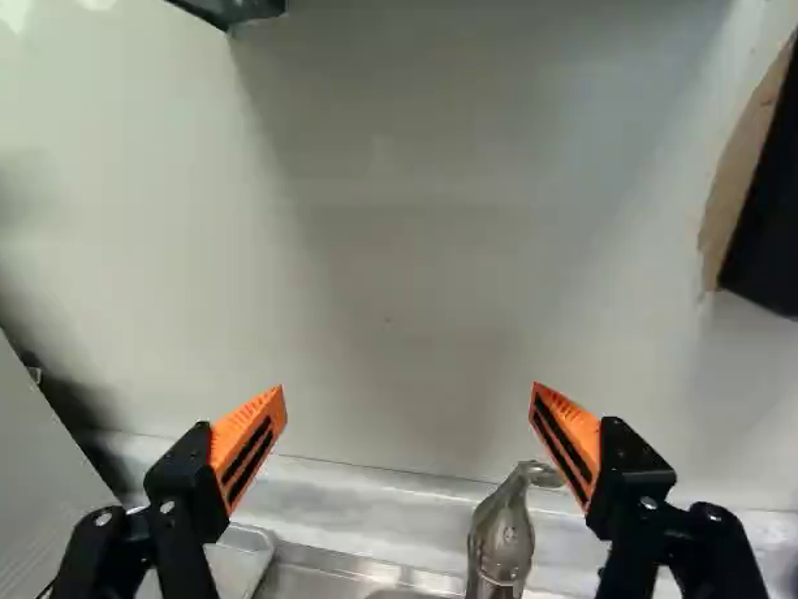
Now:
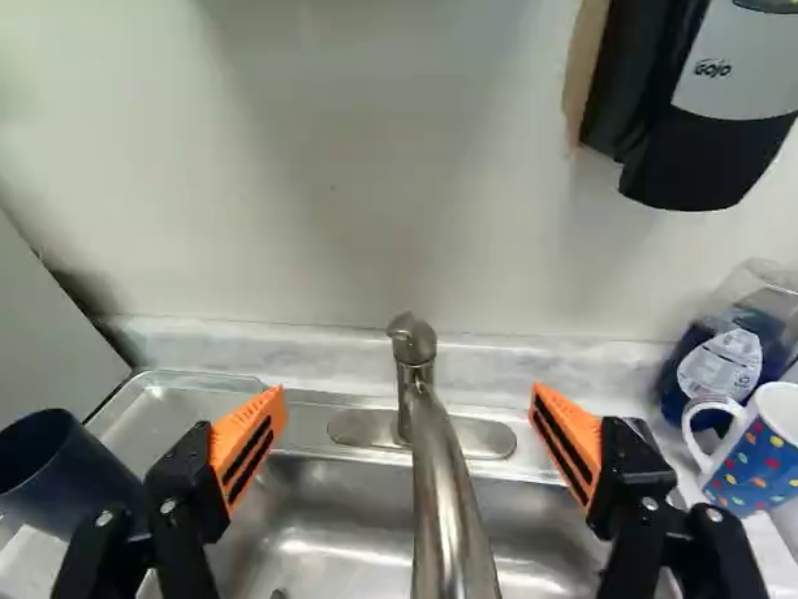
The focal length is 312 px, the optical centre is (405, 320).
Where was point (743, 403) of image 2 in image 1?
out of view
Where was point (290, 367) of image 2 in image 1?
[311, 516]
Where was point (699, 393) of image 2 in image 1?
out of view
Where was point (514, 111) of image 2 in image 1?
[636, 248]
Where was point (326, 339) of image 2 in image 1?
[360, 486]
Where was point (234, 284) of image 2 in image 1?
hidden
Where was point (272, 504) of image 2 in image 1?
out of view
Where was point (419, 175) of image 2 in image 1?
[504, 310]
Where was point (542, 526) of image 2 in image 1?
out of view
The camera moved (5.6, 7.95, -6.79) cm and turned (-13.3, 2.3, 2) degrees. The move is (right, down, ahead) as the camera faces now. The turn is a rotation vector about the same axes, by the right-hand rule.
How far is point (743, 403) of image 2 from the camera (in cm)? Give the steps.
In image 1: out of view, so can't triangulate
Depth: about 32.9 cm
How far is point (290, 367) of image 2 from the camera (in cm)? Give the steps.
In image 1: (311, 516)
Lens distortion: small
Corrected for the turn = (311, 516) rotated by (13.3, -2.3, -2) degrees = (313, 431)
Parallax in y = 431 - 367 = 64 px
Pixels from centre = 431 - 320 = 111 px
Depth = (focal length * move down - pixels from centre * move ahead) / parallax = (312 * 7.95 - 111 * (-6.79)) / 64 = (2480.4 - (-753.69)) / 64 = 3234.09 / 64 = 50.5 cm
